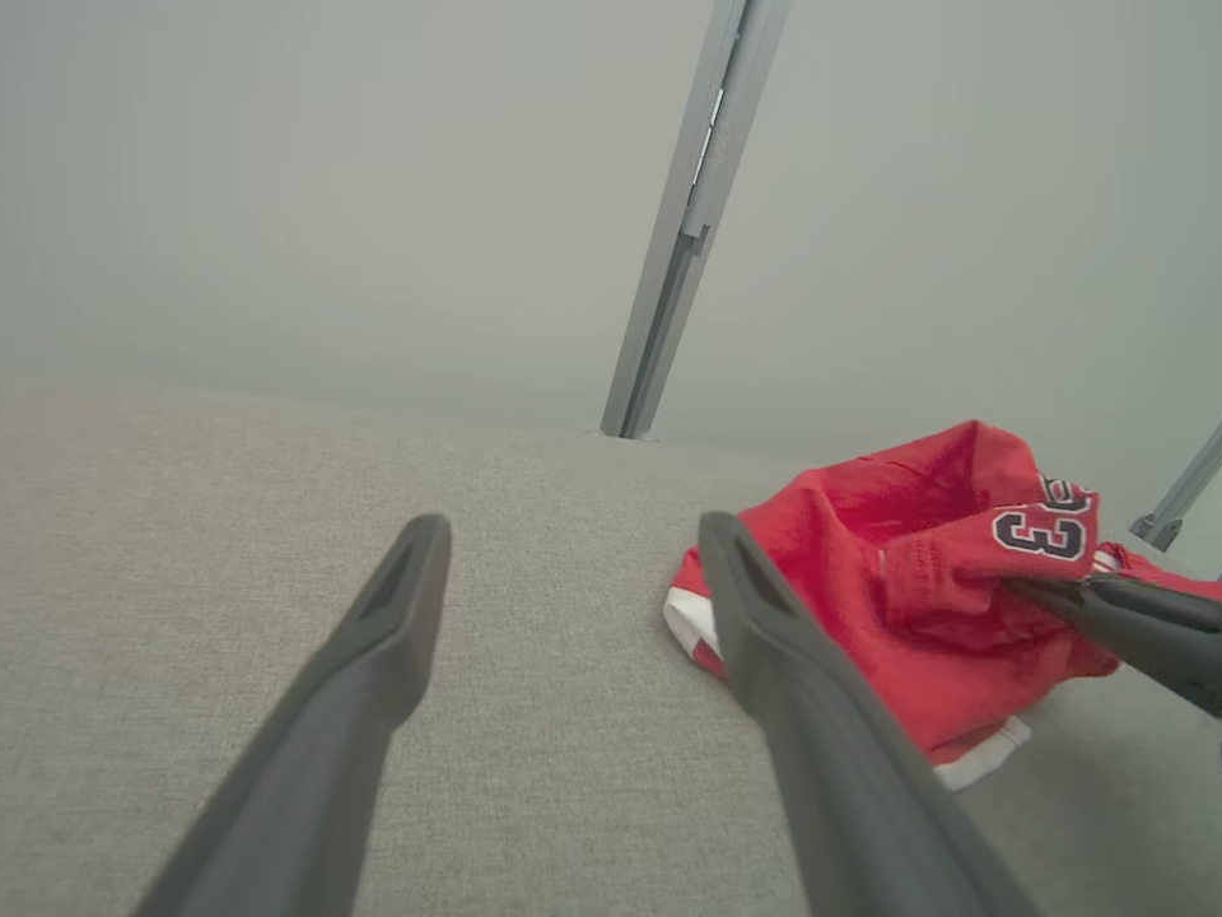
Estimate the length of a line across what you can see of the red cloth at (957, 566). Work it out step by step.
Physical size ~ 12.2 cm
Opposite edges: (883, 452), (1042, 696)
Size in the image = sqrt((1042 - 883)**2 + (696 - 452)**2) = 291 px
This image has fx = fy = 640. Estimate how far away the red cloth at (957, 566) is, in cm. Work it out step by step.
Distance = focal length * physical size / size in the image = 640 * 12.2 / 291 = 26.8 cm
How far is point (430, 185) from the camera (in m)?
0.636
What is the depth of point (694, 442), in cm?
85.9
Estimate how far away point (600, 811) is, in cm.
20.4
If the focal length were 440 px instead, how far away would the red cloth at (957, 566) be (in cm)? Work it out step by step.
Distance = focal length * physical size / size in the image = 440 * 12.2 / 291 = 18.4 cm
